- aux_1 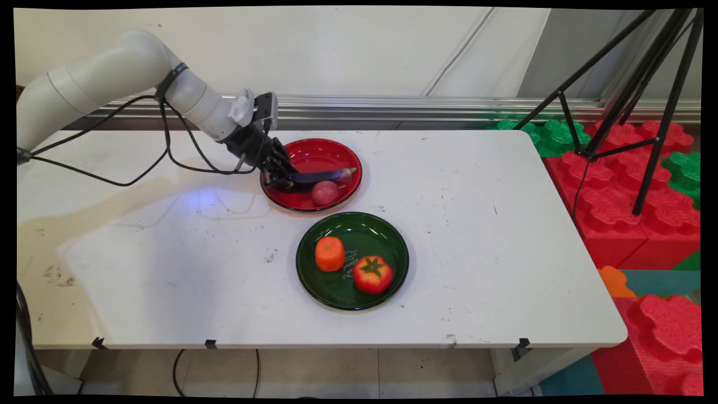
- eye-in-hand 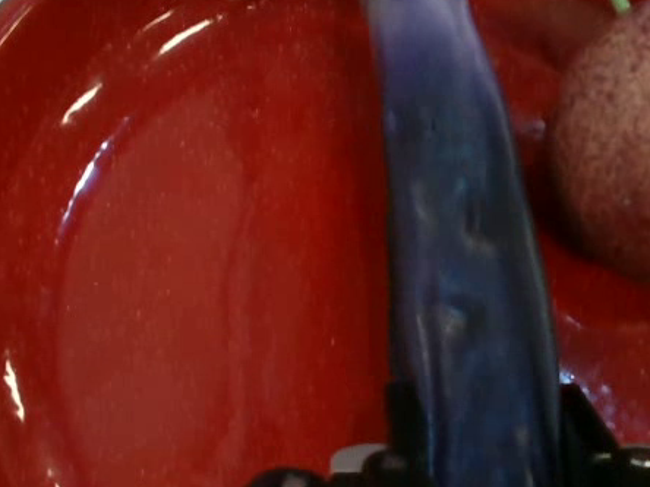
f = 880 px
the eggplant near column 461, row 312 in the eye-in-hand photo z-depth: 180 mm
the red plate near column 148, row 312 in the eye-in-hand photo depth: 240 mm
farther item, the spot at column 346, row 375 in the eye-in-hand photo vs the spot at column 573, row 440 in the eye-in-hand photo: The spot at column 346, row 375 in the eye-in-hand photo
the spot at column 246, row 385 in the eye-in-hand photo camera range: 232 mm
